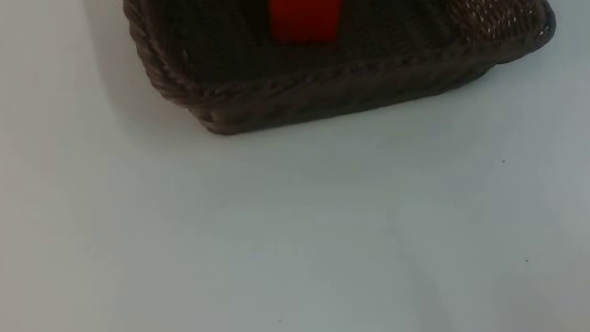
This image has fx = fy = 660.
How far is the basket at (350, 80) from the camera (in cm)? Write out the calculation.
Real size ≈ 27.3 cm
Edges: (137, 50), (535, 50)
Size in the image = 535 - 137 = 398 px
Depth = focal length · real size / size in the image = 660 · 27.3 / 398 = 45.3 cm
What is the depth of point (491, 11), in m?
0.523
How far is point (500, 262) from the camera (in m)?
0.459
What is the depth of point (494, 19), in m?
0.520
